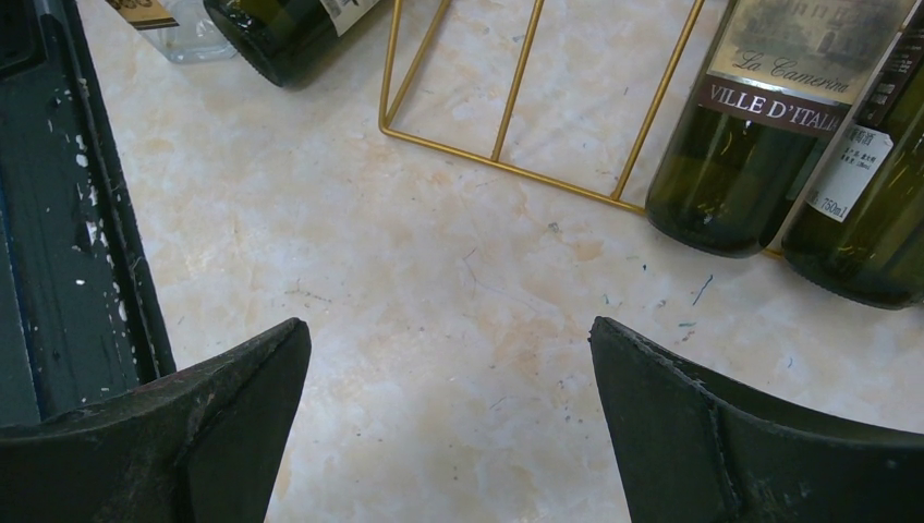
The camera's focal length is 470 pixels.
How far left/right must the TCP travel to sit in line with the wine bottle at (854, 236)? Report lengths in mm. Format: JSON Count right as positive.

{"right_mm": 208}

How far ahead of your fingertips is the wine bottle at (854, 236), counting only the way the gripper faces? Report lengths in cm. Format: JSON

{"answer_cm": 8.6}

